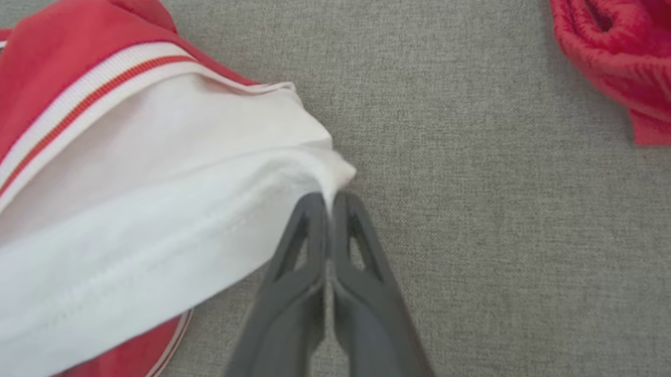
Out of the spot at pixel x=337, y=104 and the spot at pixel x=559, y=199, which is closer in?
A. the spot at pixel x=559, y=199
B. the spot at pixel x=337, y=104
A
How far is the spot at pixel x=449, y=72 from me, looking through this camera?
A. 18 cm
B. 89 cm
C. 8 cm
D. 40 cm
A
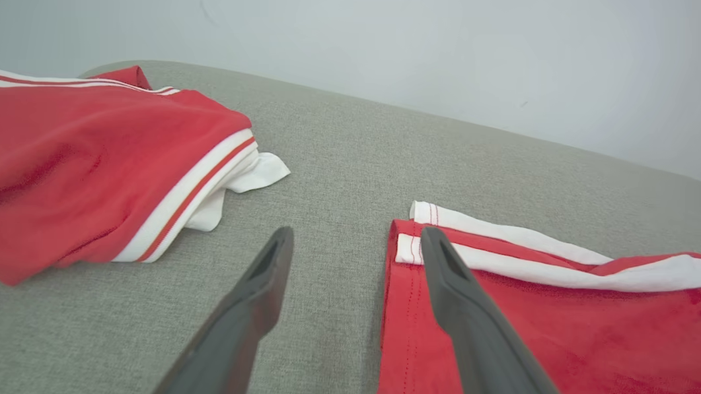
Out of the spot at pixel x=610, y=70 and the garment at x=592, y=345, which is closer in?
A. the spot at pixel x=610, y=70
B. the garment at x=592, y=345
B
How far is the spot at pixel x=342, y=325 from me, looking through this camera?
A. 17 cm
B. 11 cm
A
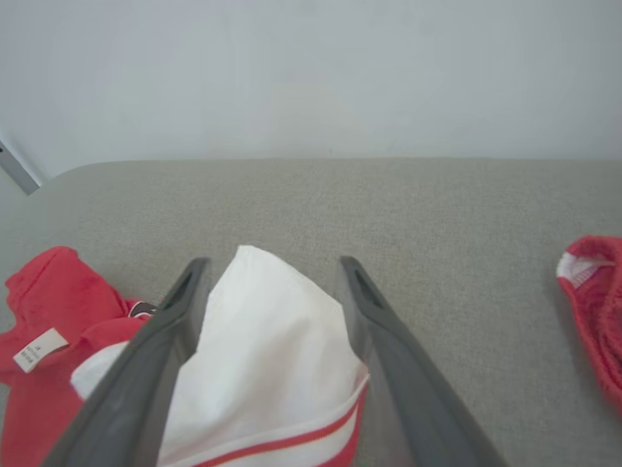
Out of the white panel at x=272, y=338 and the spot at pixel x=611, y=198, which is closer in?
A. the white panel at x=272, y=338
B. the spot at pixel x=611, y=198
A
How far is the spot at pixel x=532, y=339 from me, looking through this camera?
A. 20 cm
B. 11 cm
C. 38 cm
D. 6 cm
A
